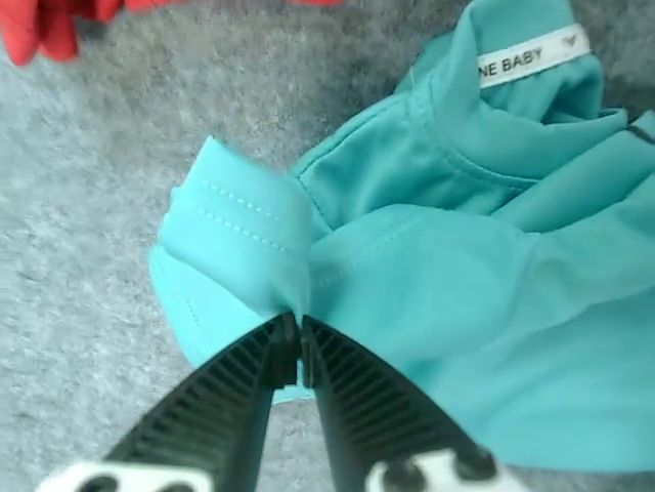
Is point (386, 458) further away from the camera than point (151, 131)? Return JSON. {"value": false}
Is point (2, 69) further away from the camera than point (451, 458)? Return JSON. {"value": true}
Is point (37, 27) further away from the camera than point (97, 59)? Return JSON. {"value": false}
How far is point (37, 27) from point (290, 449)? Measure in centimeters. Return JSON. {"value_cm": 21.7}
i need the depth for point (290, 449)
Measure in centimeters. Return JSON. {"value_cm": 24.2}
